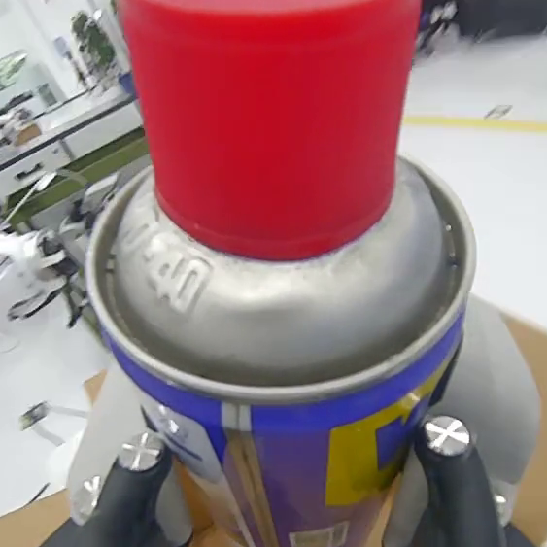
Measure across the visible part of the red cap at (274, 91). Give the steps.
Real size ≈ 3.3 cm
Edge pixels: (138, 91), (404, 91)
Apparent size = 404 − 138 = 266 px
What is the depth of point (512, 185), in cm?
210.6
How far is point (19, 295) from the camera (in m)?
0.609
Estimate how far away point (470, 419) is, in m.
0.092
